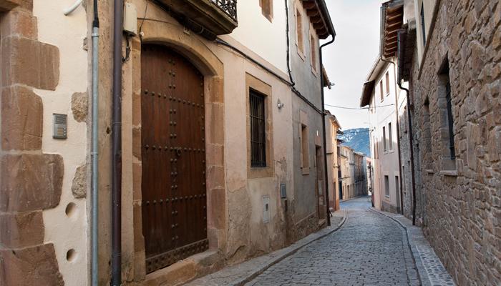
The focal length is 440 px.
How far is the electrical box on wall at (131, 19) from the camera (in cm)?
432.4
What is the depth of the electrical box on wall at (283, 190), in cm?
890.6
